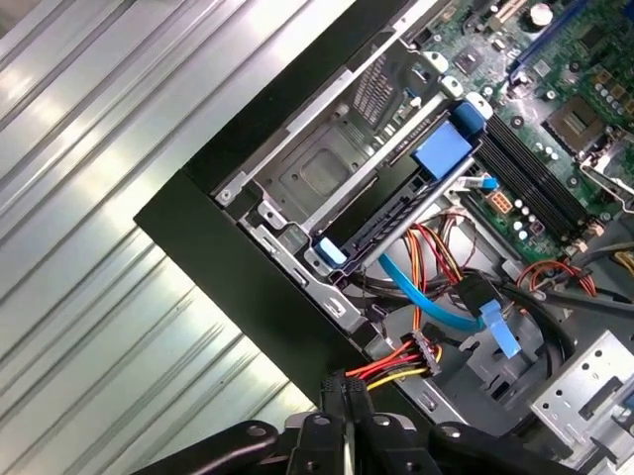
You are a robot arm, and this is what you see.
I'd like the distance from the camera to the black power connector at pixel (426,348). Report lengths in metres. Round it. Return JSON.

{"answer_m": 0.20}

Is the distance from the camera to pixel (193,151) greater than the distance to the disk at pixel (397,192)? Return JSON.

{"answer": true}

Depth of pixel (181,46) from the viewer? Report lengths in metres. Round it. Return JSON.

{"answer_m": 0.37}

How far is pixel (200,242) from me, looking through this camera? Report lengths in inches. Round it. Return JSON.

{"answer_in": 8}

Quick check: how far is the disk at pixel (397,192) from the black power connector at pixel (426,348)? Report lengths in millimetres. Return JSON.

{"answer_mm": 84}

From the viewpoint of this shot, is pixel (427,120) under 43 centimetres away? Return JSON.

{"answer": true}

